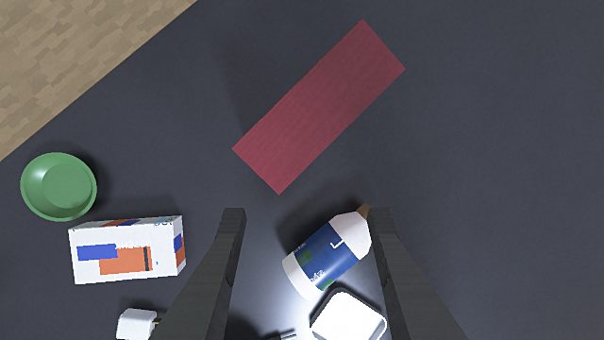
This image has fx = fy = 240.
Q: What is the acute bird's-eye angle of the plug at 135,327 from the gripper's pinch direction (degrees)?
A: 12
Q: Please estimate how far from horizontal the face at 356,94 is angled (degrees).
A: 0
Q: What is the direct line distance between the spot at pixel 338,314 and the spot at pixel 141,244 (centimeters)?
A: 22.1
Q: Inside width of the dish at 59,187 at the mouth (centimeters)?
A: 5.9
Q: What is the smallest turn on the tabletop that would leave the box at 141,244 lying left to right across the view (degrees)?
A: 3
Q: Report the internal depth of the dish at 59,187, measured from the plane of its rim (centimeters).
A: 0.8
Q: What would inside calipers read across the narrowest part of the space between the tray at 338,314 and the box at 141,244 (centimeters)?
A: 15.2
